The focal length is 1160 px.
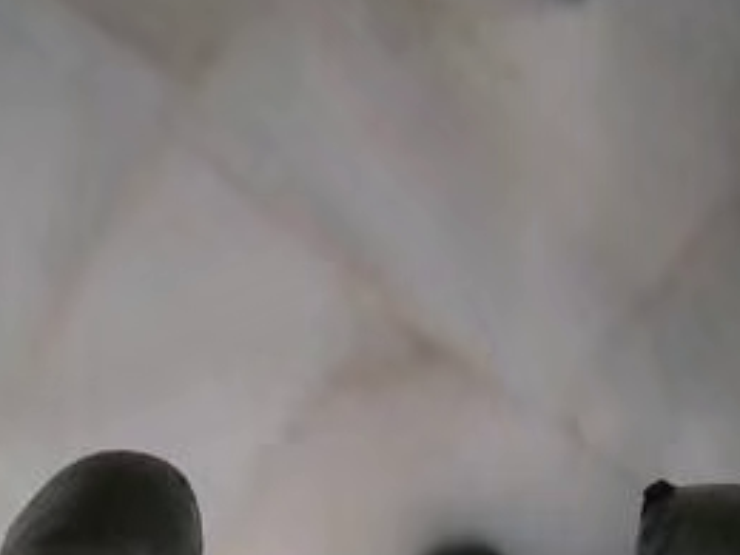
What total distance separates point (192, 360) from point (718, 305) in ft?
0.991

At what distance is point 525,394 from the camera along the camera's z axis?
65.5 cm

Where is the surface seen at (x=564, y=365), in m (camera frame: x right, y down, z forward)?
(0.110, 0.051, 0.659)

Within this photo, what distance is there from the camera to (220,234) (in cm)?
66.4

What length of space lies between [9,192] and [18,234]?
0.026m

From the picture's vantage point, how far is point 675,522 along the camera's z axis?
4.08 inches

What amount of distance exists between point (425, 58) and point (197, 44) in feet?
0.434

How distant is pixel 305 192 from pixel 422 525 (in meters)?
0.202

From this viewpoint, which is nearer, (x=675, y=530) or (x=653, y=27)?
(x=675, y=530)

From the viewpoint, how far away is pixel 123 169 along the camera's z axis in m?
0.668

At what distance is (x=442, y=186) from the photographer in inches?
26.47

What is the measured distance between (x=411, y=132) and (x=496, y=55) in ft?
0.219

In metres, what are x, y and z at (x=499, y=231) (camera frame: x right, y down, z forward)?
(0.073, -0.025, 0.669)

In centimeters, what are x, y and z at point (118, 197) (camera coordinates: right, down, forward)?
(-14.6, -4.6, 66.5)

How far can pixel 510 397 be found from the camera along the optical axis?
0.654m

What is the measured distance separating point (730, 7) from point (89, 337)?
0.417 meters

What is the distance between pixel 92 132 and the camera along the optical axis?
2.200 ft

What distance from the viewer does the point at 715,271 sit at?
670 mm

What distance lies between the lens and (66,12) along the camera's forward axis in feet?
2.238
